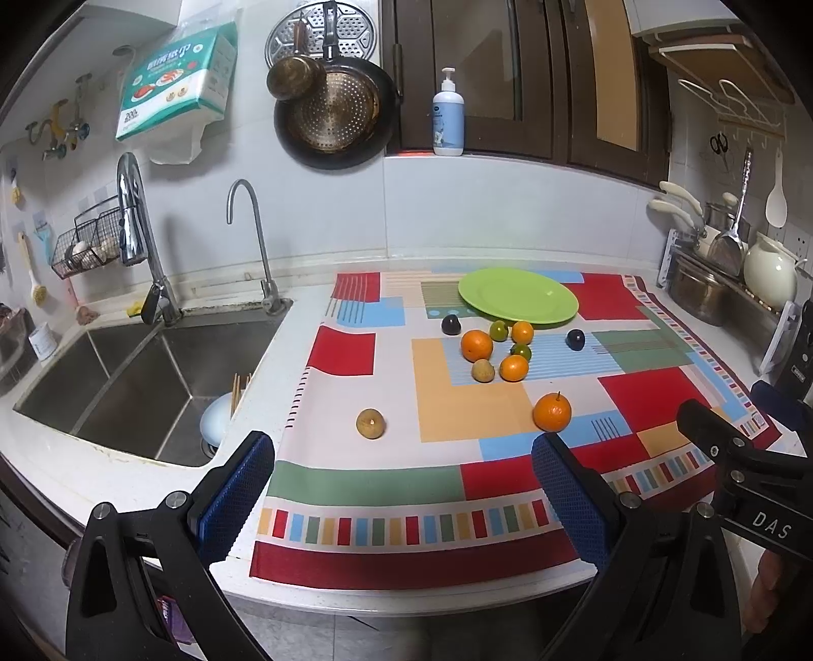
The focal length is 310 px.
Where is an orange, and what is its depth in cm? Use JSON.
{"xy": [475, 345], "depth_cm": 37.0}
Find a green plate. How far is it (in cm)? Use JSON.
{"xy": [512, 295], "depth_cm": 54.1}
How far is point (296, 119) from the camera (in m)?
0.412
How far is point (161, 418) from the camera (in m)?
0.517
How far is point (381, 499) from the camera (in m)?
0.238
